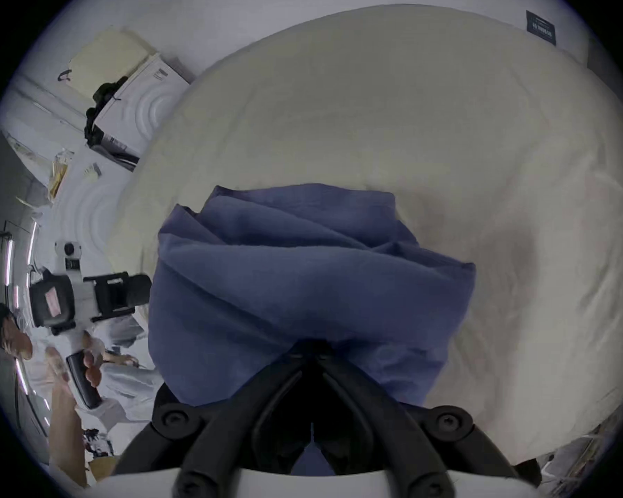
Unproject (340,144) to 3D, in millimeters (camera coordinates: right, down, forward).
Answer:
(25, -93, 158)

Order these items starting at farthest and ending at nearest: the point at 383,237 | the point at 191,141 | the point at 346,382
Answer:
the point at 191,141 → the point at 383,237 → the point at 346,382

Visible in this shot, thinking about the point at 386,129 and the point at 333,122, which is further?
the point at 333,122

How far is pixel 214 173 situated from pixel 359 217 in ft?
0.652

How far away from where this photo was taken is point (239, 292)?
0.376 ft

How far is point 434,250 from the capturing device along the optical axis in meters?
0.113

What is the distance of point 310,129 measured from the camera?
177mm

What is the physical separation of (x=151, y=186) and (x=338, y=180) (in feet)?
1.494

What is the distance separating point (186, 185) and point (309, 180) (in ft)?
0.694

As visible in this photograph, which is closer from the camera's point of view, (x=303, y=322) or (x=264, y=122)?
(x=303, y=322)

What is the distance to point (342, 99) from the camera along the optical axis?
0.173 meters

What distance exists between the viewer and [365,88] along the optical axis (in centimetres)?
16.5

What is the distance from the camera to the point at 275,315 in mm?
109

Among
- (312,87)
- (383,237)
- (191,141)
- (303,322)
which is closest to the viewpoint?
(303,322)

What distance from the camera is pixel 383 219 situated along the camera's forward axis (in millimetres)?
131

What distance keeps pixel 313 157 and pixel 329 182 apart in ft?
0.107

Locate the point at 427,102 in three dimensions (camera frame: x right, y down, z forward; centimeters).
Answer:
(11.2, -14.5, 13.7)

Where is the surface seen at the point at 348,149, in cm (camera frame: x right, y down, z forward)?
(3.2, -8.5, 15.4)

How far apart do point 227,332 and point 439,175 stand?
7.33 inches

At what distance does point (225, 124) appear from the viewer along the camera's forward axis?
0.257 meters

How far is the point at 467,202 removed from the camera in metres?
0.109

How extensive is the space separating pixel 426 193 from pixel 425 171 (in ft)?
0.065

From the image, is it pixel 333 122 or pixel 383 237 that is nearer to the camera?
pixel 383 237
